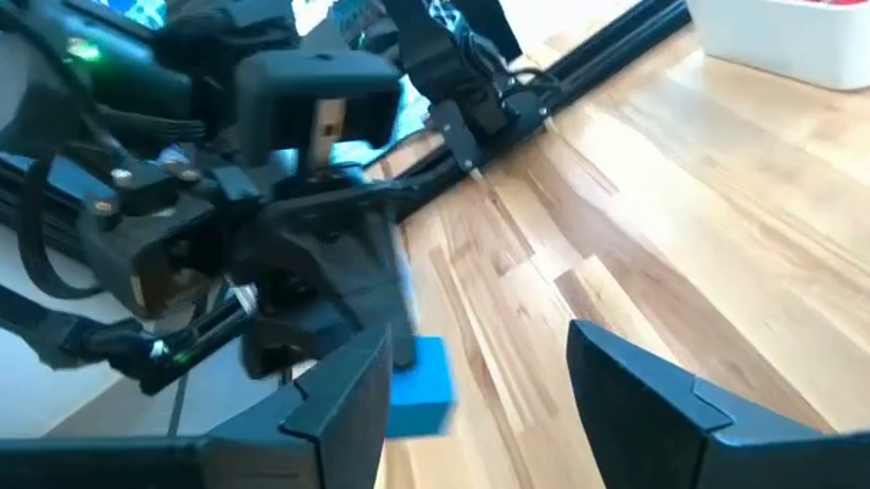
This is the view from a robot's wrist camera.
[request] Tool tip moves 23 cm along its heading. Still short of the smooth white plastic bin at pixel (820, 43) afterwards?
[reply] Yes.
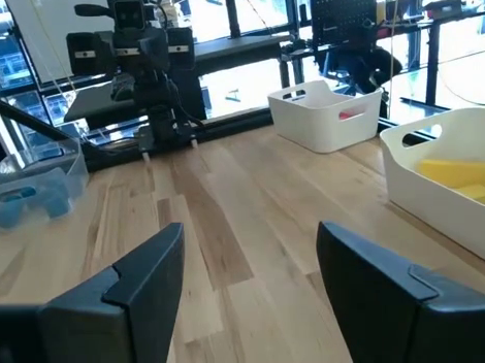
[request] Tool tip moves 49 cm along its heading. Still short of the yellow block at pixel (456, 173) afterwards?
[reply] No.
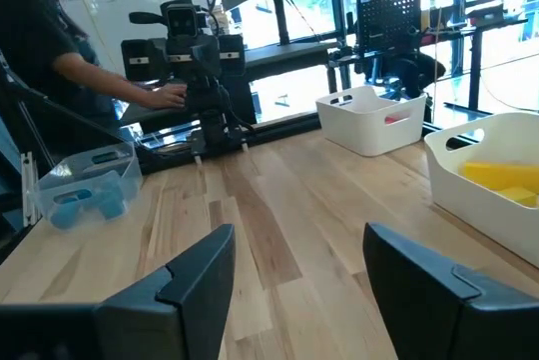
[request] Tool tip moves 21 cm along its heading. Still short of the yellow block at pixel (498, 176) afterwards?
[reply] Yes.
